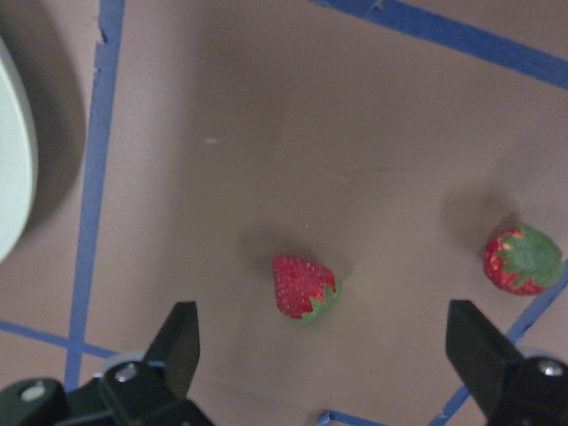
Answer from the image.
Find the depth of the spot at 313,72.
approximately 0.170 metres
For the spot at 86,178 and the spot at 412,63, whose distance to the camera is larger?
the spot at 86,178
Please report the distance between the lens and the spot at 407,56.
approximately 0.165 metres
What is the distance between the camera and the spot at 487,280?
approximately 0.213 metres
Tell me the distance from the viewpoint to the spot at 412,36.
approximately 0.161 metres
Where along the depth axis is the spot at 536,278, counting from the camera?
approximately 0.178 metres
